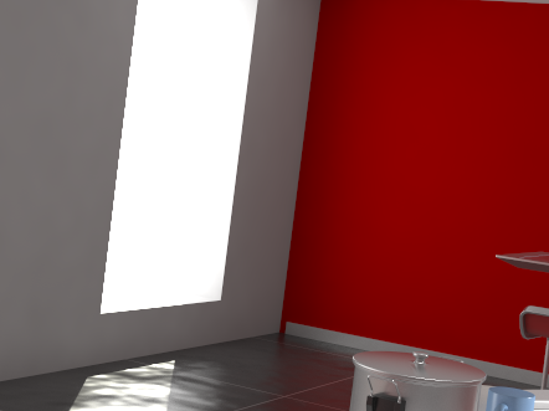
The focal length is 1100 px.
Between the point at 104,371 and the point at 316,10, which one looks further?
the point at 316,10

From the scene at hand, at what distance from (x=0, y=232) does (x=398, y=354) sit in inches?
172

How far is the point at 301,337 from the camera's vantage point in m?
8.29

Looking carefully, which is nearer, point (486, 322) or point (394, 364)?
point (394, 364)

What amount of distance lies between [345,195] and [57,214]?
271 cm

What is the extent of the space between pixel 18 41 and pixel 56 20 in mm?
303

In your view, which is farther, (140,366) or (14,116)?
(140,366)

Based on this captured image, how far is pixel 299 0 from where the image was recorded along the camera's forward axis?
8.02 metres

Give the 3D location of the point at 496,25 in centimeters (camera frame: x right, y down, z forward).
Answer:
(155, -126, 760)

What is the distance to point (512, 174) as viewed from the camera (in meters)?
7.53

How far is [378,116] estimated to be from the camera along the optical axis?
8039mm

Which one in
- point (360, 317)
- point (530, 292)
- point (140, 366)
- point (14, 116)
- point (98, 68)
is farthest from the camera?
point (360, 317)

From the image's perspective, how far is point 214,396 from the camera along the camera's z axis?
19.7 ft

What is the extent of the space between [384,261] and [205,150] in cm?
153

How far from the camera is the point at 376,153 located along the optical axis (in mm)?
8034

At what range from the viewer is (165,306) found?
7.06 m

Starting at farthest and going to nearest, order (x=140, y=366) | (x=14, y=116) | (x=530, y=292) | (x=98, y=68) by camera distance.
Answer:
1. (x=530, y=292)
2. (x=140, y=366)
3. (x=98, y=68)
4. (x=14, y=116)

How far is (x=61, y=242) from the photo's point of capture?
6096mm

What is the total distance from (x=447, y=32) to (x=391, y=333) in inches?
86.6

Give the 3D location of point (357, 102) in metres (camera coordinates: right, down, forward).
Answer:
(0.61, -0.76, 8.12)

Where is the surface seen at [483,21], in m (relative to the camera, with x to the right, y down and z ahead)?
(1.47, -1.29, 7.65)

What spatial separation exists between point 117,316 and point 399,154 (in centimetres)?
248

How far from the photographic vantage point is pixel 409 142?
7.91 m
